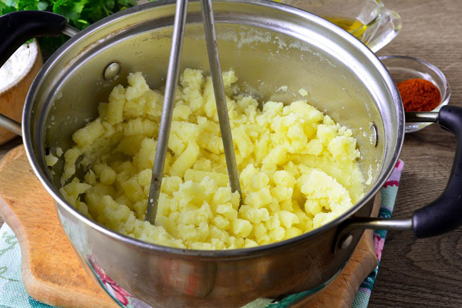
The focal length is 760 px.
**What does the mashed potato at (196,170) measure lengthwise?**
20.2 cm

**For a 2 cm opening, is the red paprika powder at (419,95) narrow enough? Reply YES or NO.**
NO

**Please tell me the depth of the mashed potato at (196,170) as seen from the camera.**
48.7 cm

